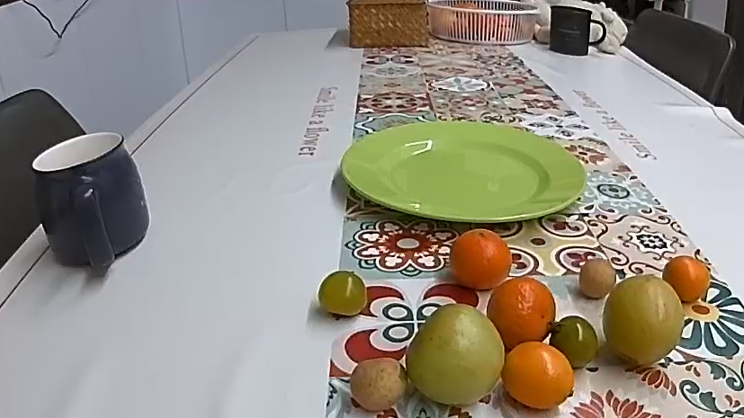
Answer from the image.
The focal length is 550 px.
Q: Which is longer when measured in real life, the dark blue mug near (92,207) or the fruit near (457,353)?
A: the dark blue mug
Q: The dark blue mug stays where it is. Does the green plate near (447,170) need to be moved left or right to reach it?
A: left
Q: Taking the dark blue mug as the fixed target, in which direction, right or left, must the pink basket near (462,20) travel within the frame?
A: left
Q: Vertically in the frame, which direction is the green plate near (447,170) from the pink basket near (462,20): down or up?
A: down
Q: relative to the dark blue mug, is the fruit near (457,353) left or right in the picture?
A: right
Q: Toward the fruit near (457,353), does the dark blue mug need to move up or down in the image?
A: down
